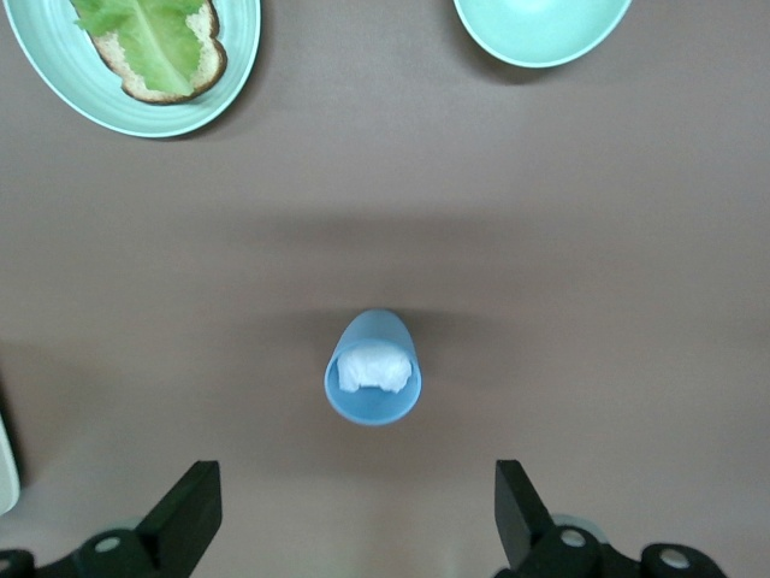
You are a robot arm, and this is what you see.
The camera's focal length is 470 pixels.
* **the blue cup at pixel (369, 406) distance along gripper axis (centimeters):** 24.5
